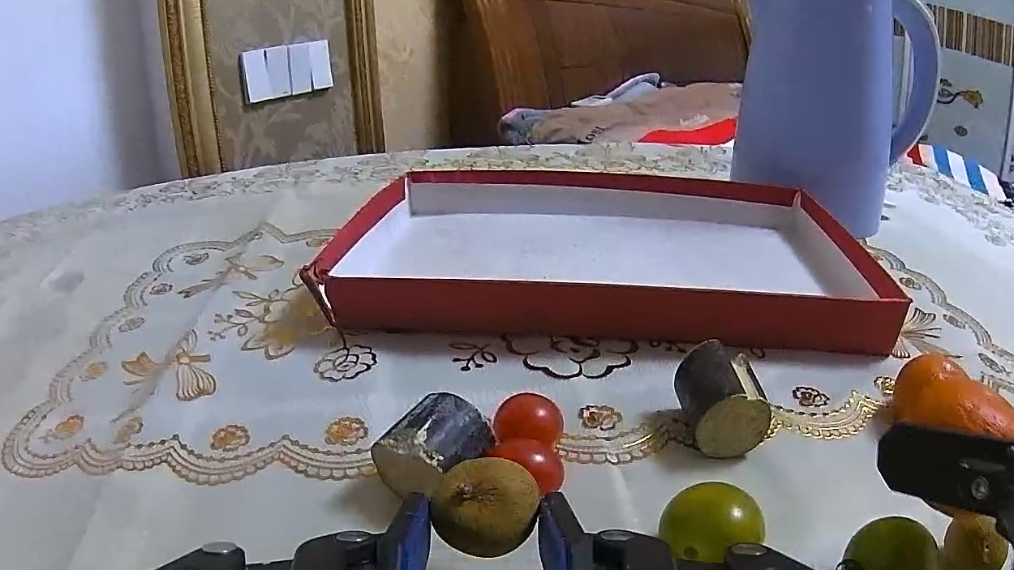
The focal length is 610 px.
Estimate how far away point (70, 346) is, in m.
0.323
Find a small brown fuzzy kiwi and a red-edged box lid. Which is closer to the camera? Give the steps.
Small brown fuzzy kiwi: pixel (487, 501), depth ≈ 14.9 cm
Red-edged box lid: pixel (469, 252), depth ≈ 40.5 cm
Compare the depths: 14.9 < 40.5
Answer: small brown fuzzy kiwi
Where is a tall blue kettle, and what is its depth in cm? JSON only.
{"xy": [815, 117], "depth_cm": 41.6}
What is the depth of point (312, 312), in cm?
34.5
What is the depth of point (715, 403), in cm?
21.9
